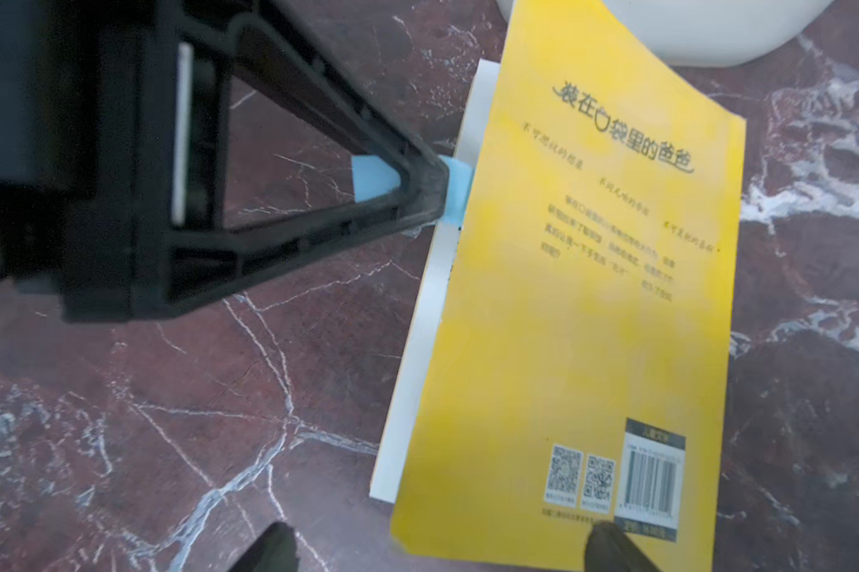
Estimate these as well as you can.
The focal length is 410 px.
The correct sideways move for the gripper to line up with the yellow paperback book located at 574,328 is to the right.
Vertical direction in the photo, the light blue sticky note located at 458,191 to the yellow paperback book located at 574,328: down.
